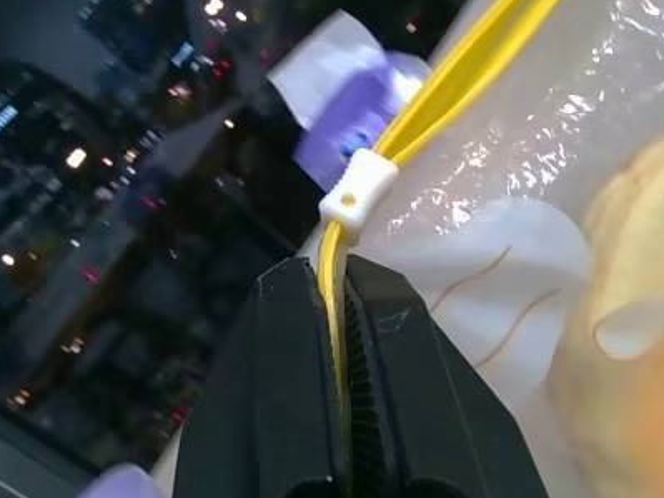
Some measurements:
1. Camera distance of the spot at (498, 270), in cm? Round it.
About 12 cm from the camera.
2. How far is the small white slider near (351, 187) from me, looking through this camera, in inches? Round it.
Maybe 4 in.
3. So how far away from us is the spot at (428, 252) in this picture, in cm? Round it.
The depth is 11 cm.
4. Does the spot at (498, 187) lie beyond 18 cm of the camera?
no
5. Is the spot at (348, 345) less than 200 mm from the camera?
yes
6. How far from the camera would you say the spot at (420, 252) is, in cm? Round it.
Its depth is about 11 cm.
